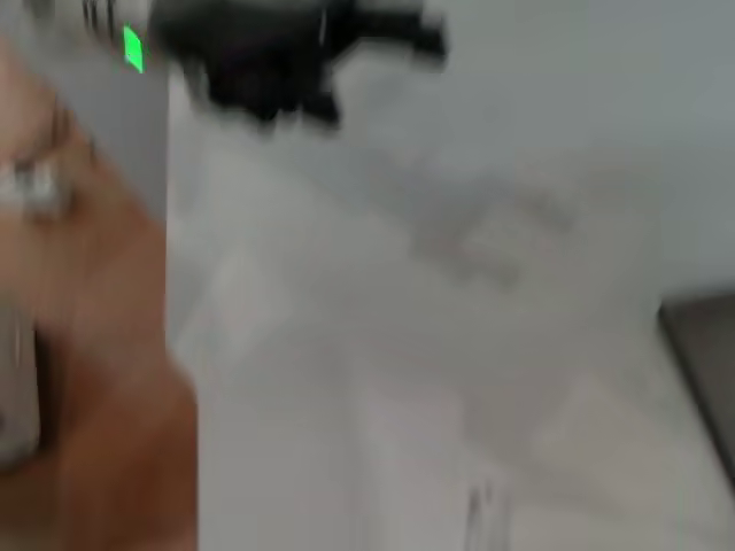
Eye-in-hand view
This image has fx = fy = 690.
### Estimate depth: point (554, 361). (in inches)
16.8in.

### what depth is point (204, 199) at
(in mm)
590mm.

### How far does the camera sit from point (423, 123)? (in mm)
593mm.

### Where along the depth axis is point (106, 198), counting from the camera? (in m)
1.754m.

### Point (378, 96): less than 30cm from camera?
No.

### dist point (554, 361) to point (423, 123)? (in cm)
25.7cm.

